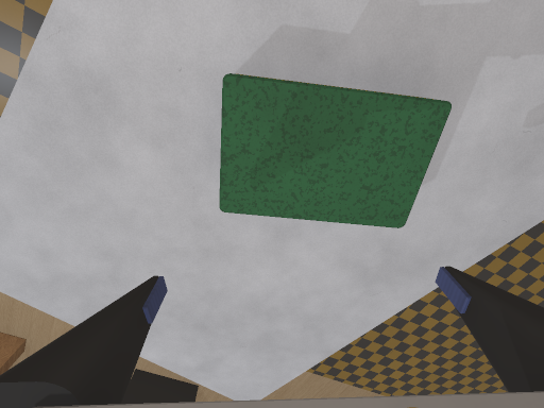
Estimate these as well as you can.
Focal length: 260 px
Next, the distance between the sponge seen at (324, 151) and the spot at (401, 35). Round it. 7 cm.
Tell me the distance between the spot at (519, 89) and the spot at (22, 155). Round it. 27 cm.
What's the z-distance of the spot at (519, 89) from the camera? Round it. 13 cm.
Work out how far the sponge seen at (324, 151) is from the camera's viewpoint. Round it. 12 cm.
